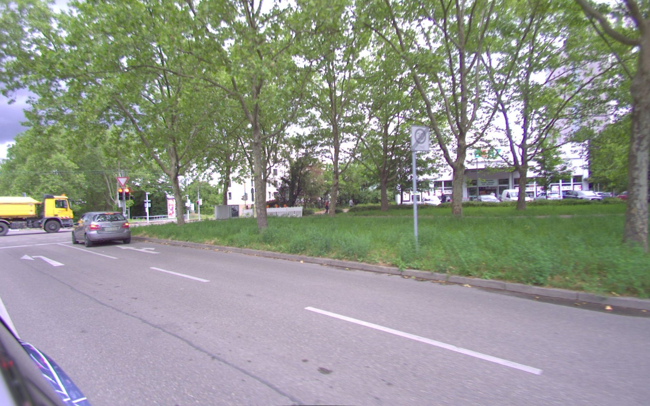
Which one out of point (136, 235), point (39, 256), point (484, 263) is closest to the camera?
point (484, 263)

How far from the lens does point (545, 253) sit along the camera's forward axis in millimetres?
5677

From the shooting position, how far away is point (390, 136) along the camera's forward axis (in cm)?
2854

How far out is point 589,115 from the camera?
20526 mm

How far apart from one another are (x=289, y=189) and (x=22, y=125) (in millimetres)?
24022

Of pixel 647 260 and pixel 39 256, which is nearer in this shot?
pixel 647 260

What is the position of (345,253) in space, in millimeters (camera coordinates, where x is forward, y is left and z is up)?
(8606, -661, -1272)

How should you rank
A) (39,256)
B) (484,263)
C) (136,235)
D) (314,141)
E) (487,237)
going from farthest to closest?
(314,141) > (136,235) > (39,256) > (487,237) > (484,263)

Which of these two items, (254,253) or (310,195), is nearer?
(254,253)

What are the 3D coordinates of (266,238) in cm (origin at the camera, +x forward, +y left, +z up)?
(1117, 175, -117)

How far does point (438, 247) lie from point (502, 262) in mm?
1559

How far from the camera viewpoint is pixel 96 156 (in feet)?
230

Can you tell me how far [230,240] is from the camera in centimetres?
1223

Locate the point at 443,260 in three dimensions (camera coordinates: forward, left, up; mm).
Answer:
(7396, -2699, -1245)

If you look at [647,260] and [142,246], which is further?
[142,246]

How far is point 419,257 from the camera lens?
772 centimetres

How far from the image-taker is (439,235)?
864 cm

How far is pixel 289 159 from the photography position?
106ft

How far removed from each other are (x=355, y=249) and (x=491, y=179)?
44.8 metres

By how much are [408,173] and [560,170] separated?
1396cm

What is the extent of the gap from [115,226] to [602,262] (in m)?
17.4

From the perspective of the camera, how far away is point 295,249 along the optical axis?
31.7 feet

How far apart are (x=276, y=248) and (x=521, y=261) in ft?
22.3
